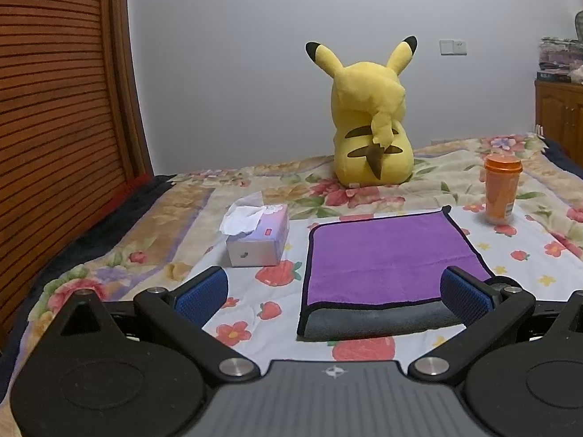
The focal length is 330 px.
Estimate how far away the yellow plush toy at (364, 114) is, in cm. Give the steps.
Actual size ≈ 36.0 cm
Edges: (362, 62), (369, 185)
Apparent size = √((369 - 362)² + (185 - 62)²) = 123 px
Distance from the camera = focal length · actual size / apparent size = 330 · 36.0 / 123 = 96.6 cm
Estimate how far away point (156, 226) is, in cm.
74.4
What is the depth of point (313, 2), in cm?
167.2
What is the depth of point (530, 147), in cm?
111.1
